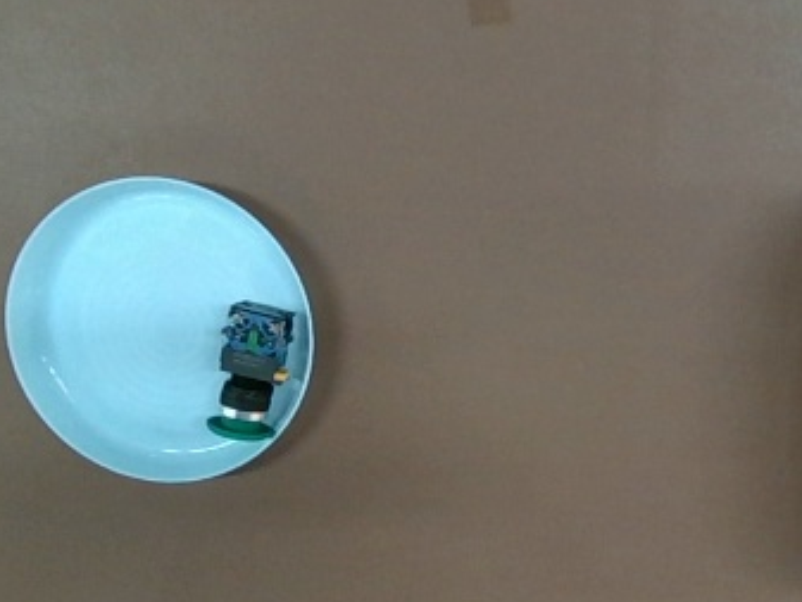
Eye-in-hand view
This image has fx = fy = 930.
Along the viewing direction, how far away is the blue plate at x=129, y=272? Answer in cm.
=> About 56.1 cm
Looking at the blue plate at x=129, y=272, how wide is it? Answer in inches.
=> About 7.3 in
